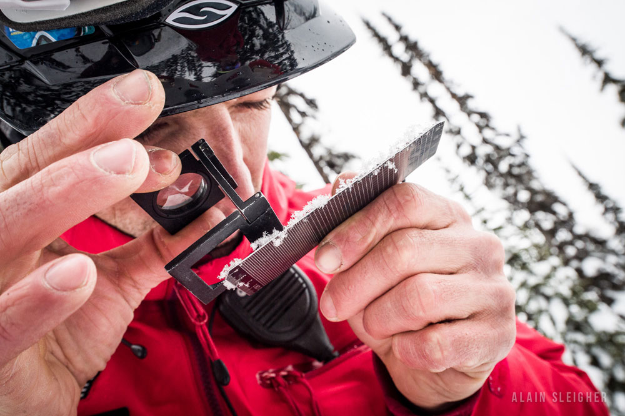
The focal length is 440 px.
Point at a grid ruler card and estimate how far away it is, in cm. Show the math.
Position in the image: (328, 216)
Edges: (219, 291), (442, 126)
Span in pixels = √((442 − 219)² + (291 − 126)²) = 277 px
Actual span ≈ 11.0 cm
Distance = focal length × actual span / span in pixels = 440 × 11.0 / 277 = 17.5 cm
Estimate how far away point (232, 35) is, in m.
0.198
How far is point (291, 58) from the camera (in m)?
0.210
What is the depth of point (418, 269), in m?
0.203
